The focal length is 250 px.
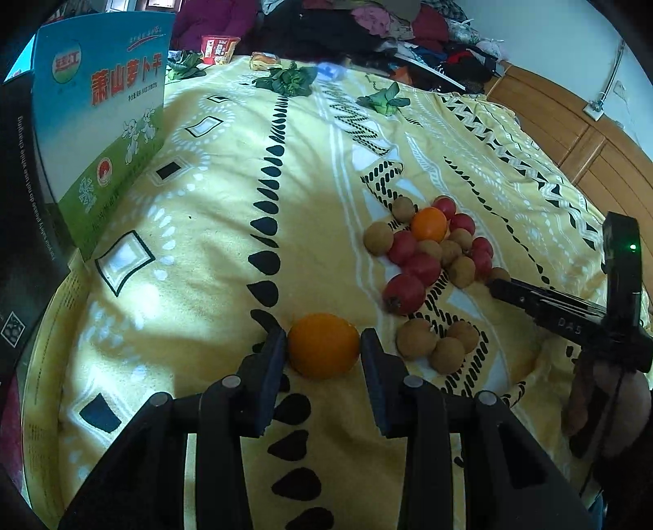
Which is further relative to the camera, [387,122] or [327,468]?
[387,122]

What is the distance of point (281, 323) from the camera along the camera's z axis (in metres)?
0.121

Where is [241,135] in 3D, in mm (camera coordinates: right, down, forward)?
(-87, -140, 222)

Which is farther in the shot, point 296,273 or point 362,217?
point 362,217

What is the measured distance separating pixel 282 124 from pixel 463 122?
2.453 ft

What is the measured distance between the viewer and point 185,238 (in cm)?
12.8

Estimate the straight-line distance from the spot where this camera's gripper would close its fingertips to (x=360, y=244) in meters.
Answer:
0.086

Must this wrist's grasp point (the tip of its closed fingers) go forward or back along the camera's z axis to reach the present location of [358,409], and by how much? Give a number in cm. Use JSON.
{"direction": "back", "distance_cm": 2.4}

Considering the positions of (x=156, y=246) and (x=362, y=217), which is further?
(x=362, y=217)

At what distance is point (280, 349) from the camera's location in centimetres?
10.0

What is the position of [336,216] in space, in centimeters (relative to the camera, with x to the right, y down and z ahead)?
(0.9, -4.5, 20.3)

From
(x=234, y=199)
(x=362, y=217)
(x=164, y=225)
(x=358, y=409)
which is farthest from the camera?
(x=362, y=217)

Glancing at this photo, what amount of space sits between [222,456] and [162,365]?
63mm

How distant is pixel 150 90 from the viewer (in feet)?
0.438

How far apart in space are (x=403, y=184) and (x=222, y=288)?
214 mm

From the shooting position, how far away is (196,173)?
0.170 m

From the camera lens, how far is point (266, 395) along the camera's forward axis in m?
0.073

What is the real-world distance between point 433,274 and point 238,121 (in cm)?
25.4

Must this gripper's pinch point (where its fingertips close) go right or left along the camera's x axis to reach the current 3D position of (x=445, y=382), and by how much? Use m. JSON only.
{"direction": "right", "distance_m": 0.073}

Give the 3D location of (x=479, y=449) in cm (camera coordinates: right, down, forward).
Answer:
(4.2, 4.9, 4.6)

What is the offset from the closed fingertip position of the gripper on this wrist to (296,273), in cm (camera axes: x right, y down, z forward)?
(-1.7, -3.3, 1.6)

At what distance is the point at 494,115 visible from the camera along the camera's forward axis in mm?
656

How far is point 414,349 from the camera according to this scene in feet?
0.437

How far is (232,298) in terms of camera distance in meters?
0.116

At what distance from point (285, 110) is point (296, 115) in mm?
20

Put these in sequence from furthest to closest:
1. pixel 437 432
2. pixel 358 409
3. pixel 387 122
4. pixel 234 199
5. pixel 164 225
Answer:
pixel 387 122 > pixel 234 199 > pixel 164 225 > pixel 358 409 > pixel 437 432

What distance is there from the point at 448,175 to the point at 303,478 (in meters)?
0.410
